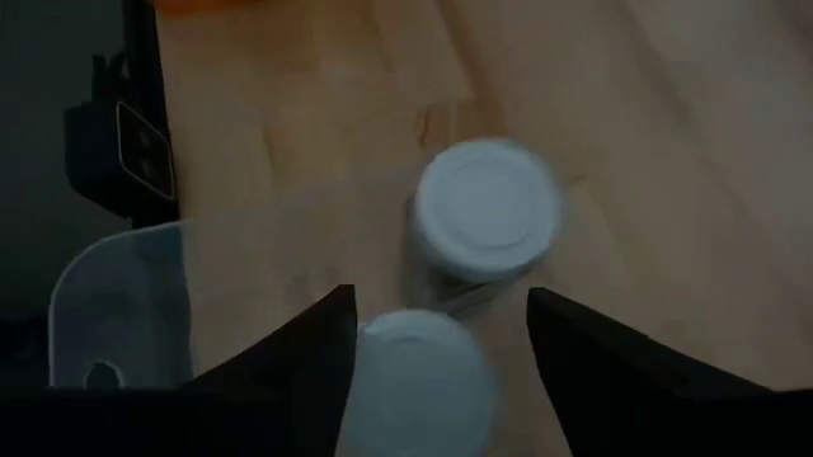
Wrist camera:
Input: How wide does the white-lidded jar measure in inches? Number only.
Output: 1.8
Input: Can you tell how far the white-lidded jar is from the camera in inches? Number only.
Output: 5.0
